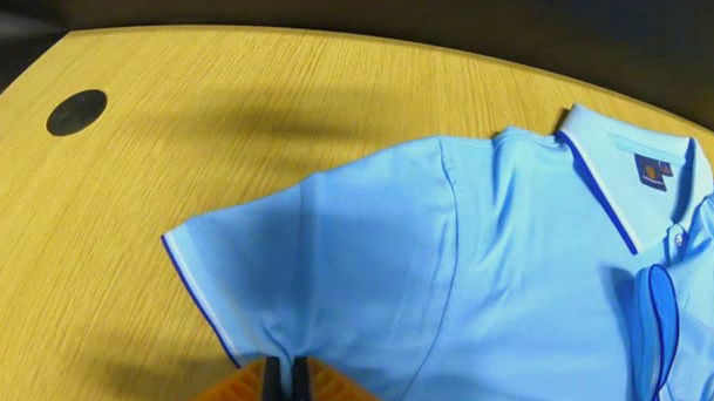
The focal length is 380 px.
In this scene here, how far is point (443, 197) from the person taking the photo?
20.0 cm

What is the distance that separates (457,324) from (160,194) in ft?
0.58

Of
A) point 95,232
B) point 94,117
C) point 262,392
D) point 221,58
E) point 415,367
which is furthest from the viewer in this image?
point 221,58

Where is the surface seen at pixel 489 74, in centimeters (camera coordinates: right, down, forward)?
(10.7, -10.9, 26.5)

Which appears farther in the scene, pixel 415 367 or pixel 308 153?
pixel 308 153

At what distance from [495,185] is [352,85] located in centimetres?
12.2

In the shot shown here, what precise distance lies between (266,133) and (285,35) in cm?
12.1

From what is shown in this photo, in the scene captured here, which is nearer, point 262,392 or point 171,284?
point 262,392

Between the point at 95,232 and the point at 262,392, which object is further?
the point at 95,232

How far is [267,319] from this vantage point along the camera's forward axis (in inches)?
6.23

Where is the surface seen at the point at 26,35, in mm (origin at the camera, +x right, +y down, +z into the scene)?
(-361, -217, 259)

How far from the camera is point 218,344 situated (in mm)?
152

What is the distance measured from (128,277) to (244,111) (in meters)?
0.14

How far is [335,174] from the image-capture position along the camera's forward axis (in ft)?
0.66

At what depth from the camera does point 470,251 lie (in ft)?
0.60

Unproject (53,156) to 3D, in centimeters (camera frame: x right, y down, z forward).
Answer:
(-21.7, -3.6, 20.4)

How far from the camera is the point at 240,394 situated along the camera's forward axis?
10.4 centimetres

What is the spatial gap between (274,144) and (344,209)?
6.5cm

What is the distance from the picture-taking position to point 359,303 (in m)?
0.17

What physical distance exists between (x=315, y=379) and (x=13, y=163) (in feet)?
0.93

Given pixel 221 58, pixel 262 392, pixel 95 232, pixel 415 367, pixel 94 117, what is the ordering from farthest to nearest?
pixel 221 58, pixel 94 117, pixel 95 232, pixel 415 367, pixel 262 392

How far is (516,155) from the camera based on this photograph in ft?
0.73

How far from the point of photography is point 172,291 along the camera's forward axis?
0.16 meters
